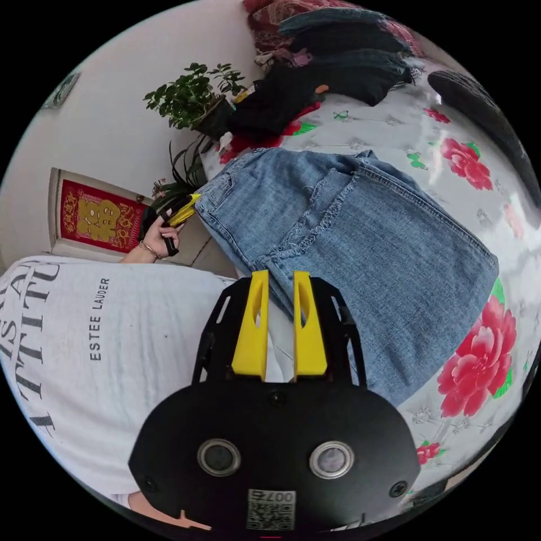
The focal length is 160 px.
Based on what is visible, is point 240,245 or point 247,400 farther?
point 240,245

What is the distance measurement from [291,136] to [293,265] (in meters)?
0.390

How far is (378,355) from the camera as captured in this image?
0.590 feet

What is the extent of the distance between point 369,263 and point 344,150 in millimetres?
260

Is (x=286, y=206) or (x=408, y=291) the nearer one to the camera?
(x=408, y=291)

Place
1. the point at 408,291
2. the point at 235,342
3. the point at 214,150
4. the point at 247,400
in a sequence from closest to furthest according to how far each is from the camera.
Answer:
the point at 247,400 → the point at 235,342 → the point at 408,291 → the point at 214,150

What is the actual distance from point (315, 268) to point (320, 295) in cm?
16.5

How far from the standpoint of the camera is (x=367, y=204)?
20.5 centimetres

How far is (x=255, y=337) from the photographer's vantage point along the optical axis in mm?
72

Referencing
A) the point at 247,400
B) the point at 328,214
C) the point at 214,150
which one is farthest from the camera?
the point at 214,150

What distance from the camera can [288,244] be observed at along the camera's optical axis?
0.911 ft

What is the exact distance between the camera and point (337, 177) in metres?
0.225

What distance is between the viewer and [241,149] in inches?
18.29

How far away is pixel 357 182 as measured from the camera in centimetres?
20.7

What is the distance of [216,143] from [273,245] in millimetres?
779

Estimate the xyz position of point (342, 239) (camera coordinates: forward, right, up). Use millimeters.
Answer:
(230, 113, 58)

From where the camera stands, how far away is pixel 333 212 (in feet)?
0.766

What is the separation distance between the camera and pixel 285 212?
0.286 meters

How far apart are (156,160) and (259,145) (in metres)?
0.860

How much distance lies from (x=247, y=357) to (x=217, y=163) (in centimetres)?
77.2

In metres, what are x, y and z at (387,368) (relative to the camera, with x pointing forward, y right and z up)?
(0.169, 0.170, -0.134)

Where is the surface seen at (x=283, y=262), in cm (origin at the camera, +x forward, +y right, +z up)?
(27.1, 2.2, 2.3)
